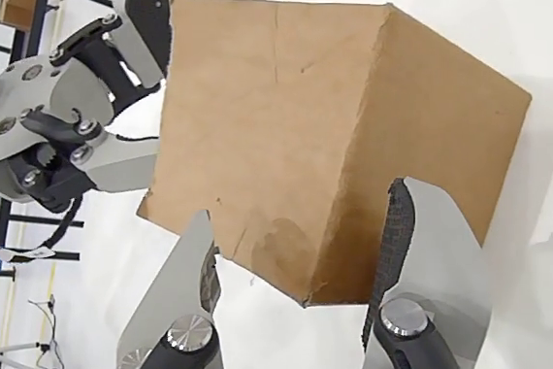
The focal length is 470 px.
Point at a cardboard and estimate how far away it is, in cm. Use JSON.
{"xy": [291, 117], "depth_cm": 13.2}
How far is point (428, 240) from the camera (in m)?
0.095
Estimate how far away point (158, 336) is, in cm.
8.9
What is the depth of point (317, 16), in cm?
12.2
